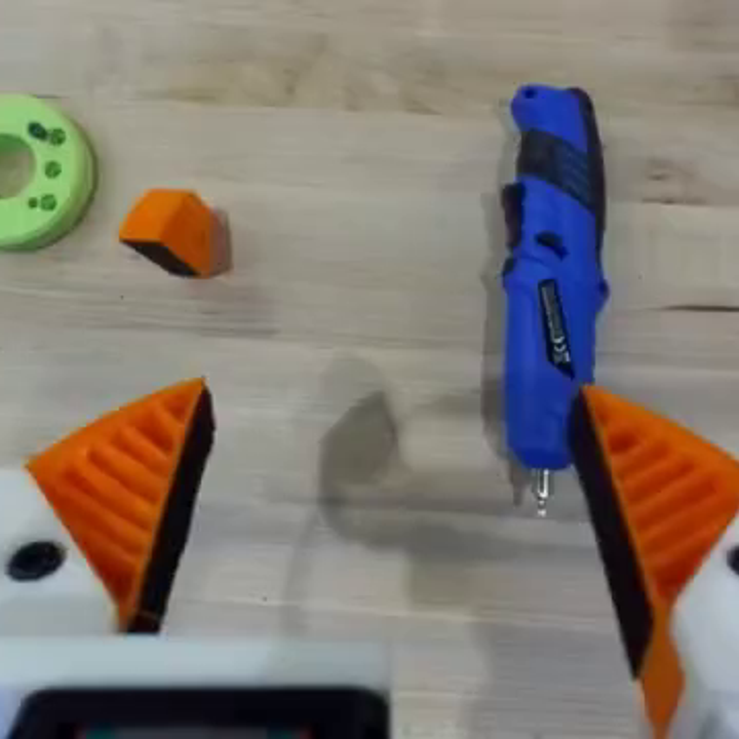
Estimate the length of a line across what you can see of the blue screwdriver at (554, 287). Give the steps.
Real size ~ 19.9 cm
Edge pixels: (552, 89), (556, 468)
Size in the image = sqrt((556 - 552)**2 + (468 - 89)**2) = 379 px
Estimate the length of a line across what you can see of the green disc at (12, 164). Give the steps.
Real size ~ 8.9 cm
Edge pixels: (12, 95), (12, 249)
Size in the image = 249 - 95 = 154 px
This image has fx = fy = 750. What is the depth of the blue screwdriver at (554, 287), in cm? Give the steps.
Distance = focal length * real size / size in the image = 750 * 19.9 / 379 = 39.4 cm
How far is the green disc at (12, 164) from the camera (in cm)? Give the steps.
Distance = focal length * real size / size in the image = 750 * 8.9 / 154 = 43.3 cm
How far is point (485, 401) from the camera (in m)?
0.418
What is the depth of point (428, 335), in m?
0.423
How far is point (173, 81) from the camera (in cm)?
44.2
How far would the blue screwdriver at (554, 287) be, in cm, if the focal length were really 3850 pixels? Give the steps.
Distance = focal length * real size / size in the image = 3850 * 19.9 / 379 = 202.2 cm
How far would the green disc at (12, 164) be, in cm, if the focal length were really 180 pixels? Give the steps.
Distance = focal length * real size / size in the image = 180 * 8.9 / 154 = 10.4 cm
